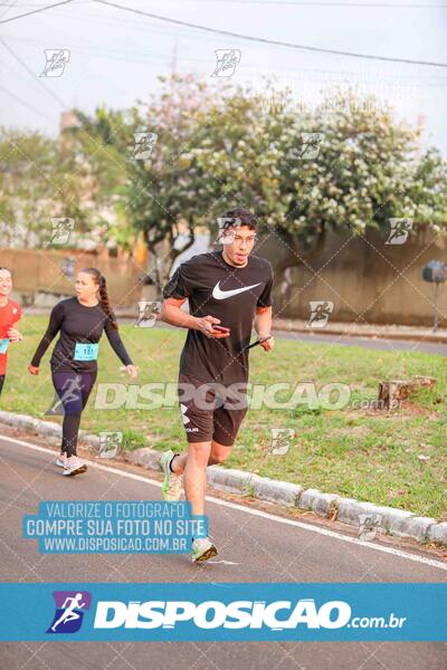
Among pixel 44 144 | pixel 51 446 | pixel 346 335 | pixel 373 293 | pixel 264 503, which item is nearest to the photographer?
pixel 264 503

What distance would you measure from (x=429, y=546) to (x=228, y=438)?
1.71 m

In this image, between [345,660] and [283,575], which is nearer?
[345,660]

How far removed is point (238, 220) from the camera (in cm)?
586

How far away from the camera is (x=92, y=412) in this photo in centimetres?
1259

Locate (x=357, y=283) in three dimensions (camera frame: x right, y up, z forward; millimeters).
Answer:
(3730, 1451, 27844)

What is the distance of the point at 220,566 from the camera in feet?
19.6

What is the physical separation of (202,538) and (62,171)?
3837cm

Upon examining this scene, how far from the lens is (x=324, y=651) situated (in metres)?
4.63

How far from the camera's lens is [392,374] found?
1257 centimetres

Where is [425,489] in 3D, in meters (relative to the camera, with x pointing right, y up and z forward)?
(1.62, -1.24, 8.01)

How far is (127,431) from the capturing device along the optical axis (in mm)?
10602

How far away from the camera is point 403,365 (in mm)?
13266

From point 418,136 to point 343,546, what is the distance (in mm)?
21476

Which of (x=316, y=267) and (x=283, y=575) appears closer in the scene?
(x=283, y=575)

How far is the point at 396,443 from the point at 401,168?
17.8m

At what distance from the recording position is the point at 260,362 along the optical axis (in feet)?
48.7

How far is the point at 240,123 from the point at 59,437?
670 inches

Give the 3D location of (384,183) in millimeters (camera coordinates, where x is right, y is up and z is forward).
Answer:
(4133, 3876, 25516)

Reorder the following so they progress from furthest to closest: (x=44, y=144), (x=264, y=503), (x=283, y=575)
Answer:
(x=44, y=144) > (x=264, y=503) > (x=283, y=575)

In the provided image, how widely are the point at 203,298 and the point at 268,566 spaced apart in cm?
167

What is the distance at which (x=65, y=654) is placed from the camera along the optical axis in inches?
179

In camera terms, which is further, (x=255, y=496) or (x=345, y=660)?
(x=255, y=496)
